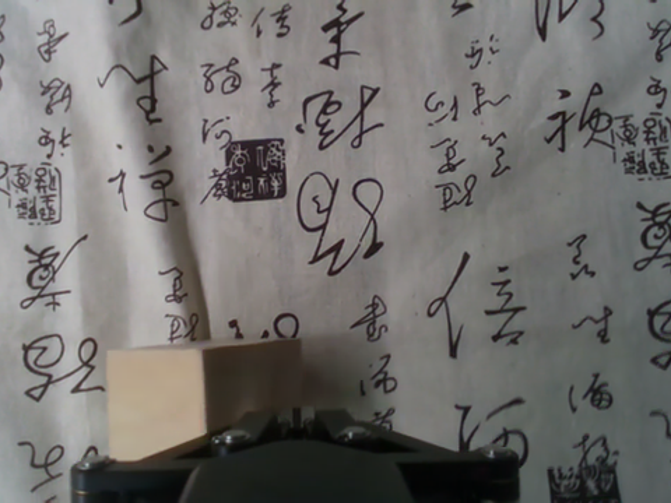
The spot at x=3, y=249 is 0 cm above the work surface.
